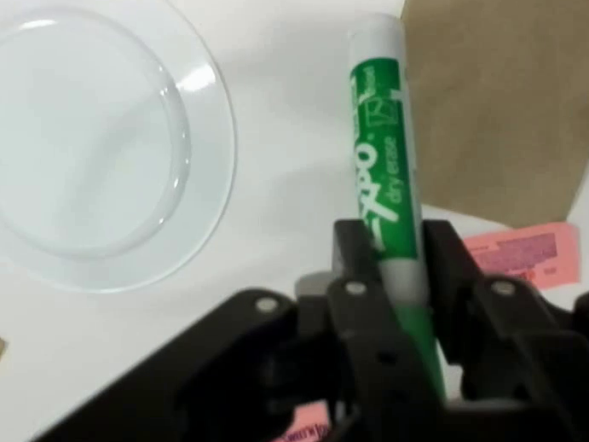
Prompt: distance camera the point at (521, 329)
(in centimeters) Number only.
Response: 11.0

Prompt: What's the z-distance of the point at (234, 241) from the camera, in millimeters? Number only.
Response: 351

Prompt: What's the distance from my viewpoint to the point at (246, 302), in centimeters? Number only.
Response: 12.1

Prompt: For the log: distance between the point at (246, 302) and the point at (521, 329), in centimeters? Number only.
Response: 5.0

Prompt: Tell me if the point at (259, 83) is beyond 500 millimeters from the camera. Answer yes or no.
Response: No

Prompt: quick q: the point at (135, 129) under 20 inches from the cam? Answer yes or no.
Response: Yes

